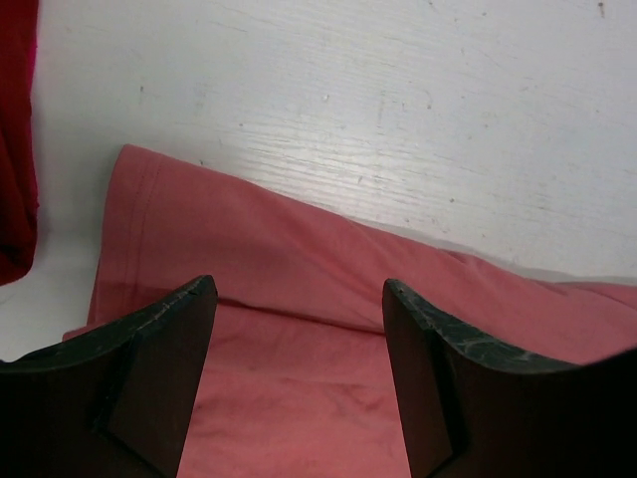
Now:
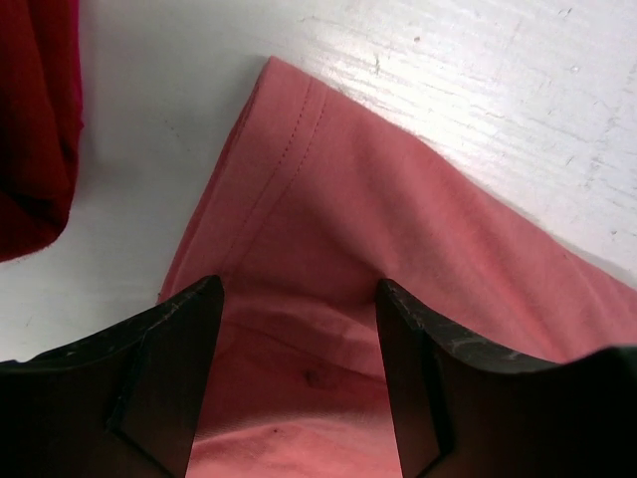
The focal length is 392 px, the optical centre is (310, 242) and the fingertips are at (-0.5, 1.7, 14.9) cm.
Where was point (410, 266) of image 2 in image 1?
[254, 264]
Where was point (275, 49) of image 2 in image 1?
[132, 139]
